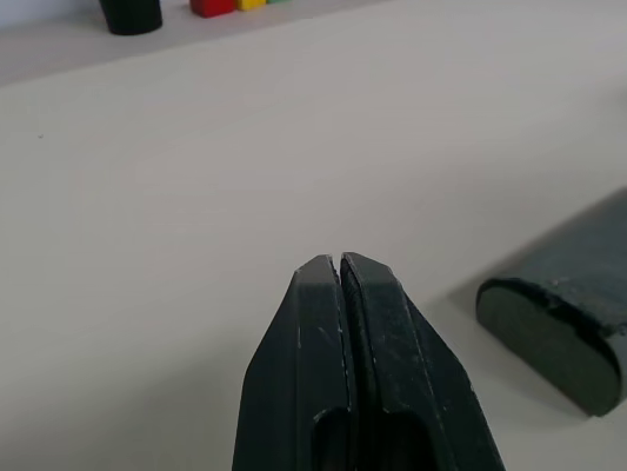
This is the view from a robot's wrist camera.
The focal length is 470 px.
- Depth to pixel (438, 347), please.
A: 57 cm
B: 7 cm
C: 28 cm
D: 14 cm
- B: 7 cm
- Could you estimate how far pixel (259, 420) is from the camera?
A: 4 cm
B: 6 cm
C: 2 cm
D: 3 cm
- B: 6 cm
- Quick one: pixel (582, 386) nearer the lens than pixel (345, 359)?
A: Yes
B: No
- B: No
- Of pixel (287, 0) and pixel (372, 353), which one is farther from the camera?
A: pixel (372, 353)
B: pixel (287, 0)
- B: pixel (287, 0)
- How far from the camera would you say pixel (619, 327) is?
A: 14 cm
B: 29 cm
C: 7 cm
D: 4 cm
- A: 14 cm
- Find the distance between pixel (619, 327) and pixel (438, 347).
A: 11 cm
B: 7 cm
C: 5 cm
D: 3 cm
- A: 11 cm
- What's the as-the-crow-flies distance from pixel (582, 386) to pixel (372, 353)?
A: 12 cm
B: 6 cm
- A: 12 cm
